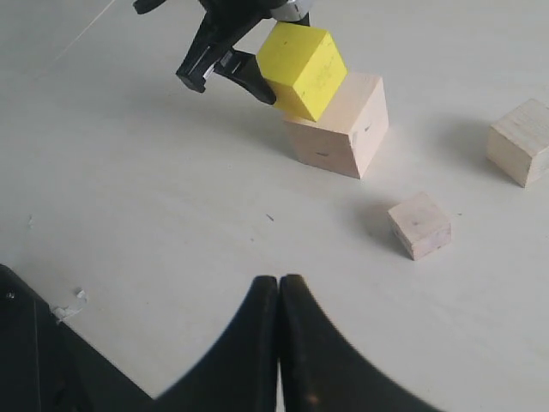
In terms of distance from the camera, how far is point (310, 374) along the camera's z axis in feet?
0.23

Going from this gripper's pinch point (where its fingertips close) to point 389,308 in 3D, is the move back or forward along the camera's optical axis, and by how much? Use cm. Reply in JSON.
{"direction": "forward", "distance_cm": 27.0}

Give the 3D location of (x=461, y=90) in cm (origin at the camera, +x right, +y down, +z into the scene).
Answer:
(21.7, -11.5, 49.3)

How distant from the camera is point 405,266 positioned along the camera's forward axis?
15.95 inches

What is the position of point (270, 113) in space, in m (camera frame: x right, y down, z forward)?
(-0.003, -0.104, 0.580)

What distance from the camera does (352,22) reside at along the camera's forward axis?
62.4cm

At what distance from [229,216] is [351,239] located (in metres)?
0.15

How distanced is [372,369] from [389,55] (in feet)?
1.80

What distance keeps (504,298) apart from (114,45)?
30.59 inches

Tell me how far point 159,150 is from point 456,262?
0.42 metres

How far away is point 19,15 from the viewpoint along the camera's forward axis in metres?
1.07

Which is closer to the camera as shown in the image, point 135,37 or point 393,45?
point 393,45

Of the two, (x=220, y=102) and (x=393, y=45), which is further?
(x=220, y=102)

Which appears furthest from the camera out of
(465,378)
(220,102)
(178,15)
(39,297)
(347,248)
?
(178,15)

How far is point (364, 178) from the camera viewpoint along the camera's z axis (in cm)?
47.3

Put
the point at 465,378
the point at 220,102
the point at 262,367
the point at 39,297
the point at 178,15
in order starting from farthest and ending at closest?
the point at 178,15 → the point at 220,102 → the point at 39,297 → the point at 465,378 → the point at 262,367

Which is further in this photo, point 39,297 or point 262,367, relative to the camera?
point 39,297

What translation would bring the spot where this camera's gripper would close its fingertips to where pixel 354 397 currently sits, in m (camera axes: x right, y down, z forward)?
(0.010, -0.003, -0.057)

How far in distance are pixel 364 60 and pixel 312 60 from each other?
23.0 centimetres

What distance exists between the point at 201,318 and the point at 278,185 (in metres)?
0.17

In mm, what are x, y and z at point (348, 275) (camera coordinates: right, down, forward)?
(75, 85, 419)

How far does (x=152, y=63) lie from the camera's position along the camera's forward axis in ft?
2.45

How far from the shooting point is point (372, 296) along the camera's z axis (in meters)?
0.40

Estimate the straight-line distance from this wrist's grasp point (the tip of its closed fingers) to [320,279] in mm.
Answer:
316

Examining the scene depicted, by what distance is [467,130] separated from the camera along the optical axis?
0.46 m

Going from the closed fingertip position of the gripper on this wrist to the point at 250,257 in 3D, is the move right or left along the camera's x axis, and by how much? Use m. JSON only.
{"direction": "left", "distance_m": 0.027}

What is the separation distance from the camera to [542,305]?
351mm
